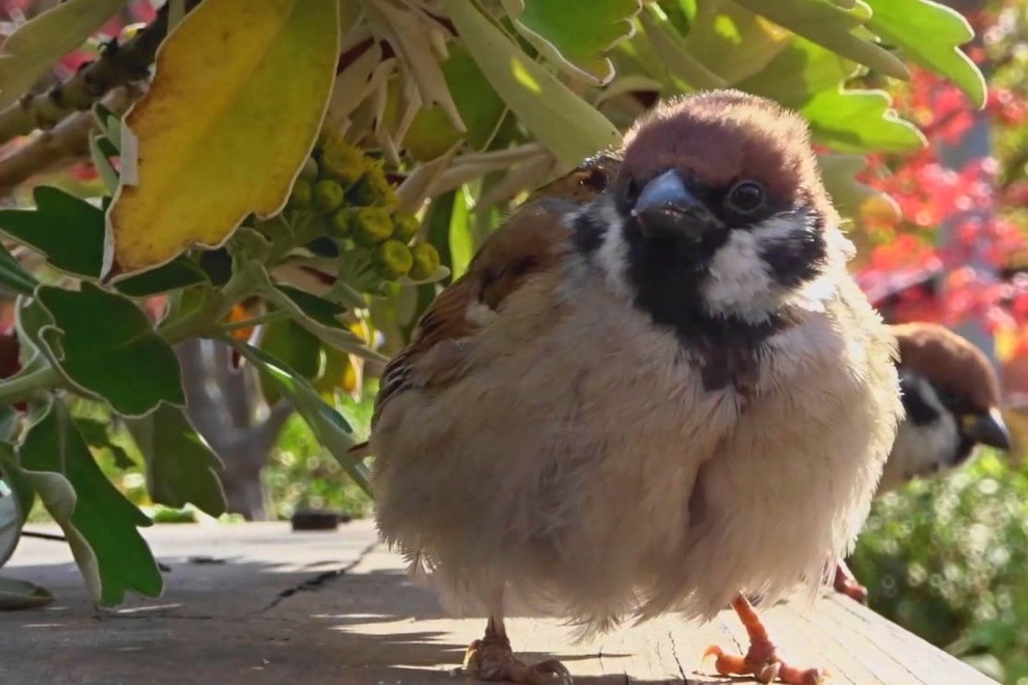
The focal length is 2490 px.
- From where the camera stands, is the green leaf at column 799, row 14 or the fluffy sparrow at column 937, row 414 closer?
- the green leaf
